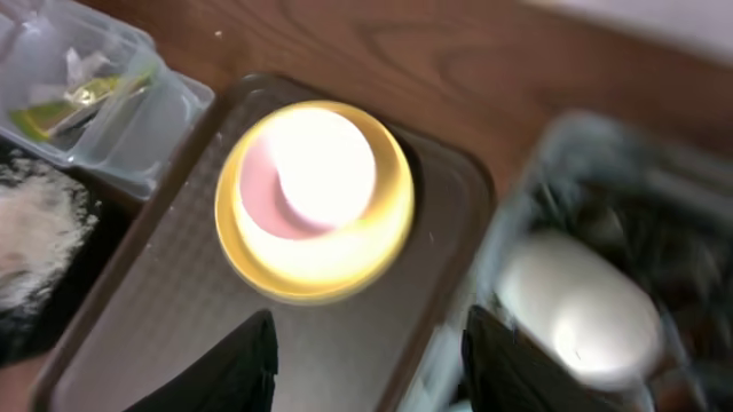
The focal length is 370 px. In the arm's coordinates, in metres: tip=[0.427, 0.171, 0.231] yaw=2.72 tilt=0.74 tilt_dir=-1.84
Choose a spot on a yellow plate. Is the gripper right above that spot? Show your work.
Yellow plate: pixel (375, 235)
Spot straight below the gripper: (402, 326)
Error right in the image ≈ -0.022 m
Error up in the image ≈ 0.079 m
Image right, in the arm's axes = (cos(yaw), sin(yaw)) = (cos(2.72), sin(2.72)) = (-0.912, 0.409)
Image up, in the arm's axes = (-sin(yaw), cos(yaw)) = (-0.409, -0.912)
Move = error right · image right + error up · image up = -0.022 · (-0.912, 0.409) + 0.079 · (-0.409, -0.912) = (-0.012, -0.081) m
Goal = tip + move = (0.427, 0.171) + (-0.012, -0.081) = (0.415, 0.090) m
Distance to move = √((-0.012)² + (-0.081)²) = 0.082 m
Lined up (within 0.02 m)? 0.082 ≥ 0.02, so no
